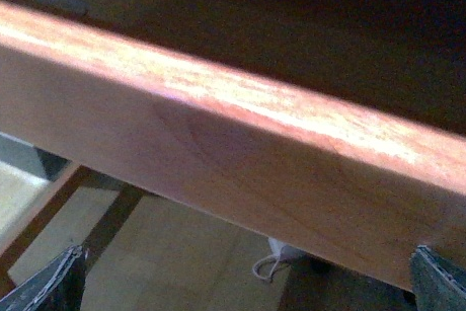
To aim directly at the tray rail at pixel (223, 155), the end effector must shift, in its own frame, up.
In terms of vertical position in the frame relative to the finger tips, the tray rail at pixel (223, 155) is further up.
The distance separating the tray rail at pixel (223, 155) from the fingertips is 27 mm.
